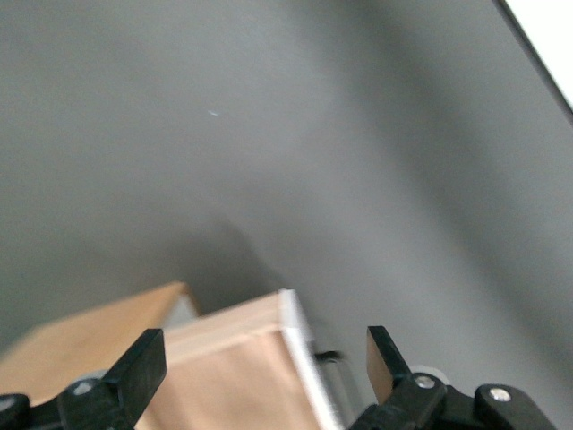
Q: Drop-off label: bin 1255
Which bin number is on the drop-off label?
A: Bin 1255
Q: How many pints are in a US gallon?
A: 8 pints
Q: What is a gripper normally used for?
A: It is used to grasp and hold objects.
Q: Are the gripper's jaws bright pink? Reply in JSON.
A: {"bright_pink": false, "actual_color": "black"}
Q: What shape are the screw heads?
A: Round
Q: Is the spot at pixel (233, 367) still farther away than 50 cm along the line the tool tip is pointing?
A: nope
Q: Sideways adjustment for the spot at pixel (233, 367) in centimetres? Number only. Use signs: + is right.
A: -5.7
